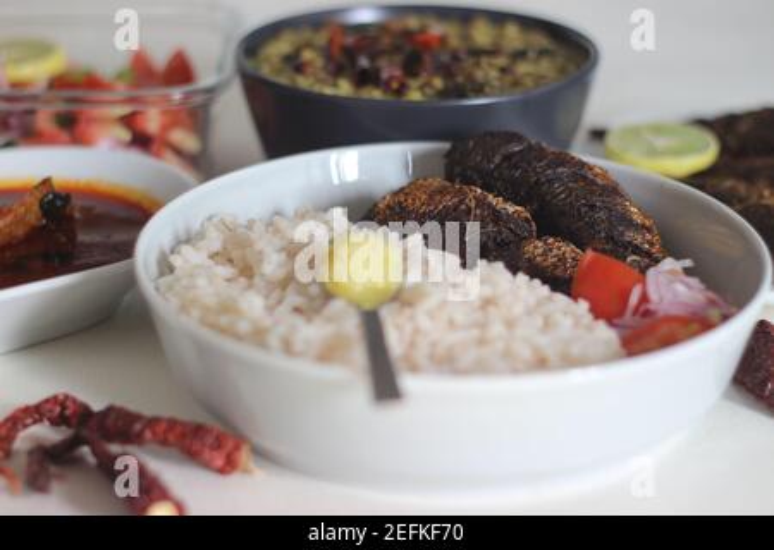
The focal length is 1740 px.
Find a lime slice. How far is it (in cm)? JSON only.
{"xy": [664, 148], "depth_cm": 67.4}
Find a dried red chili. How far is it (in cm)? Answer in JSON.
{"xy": [174, 437], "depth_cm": 47.3}
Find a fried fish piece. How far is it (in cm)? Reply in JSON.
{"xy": [558, 195], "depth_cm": 55.2}
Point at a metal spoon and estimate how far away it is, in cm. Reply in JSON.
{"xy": [368, 298], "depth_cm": 48.7}
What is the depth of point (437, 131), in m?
0.60
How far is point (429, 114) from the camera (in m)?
0.60
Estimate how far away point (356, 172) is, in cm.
59.4
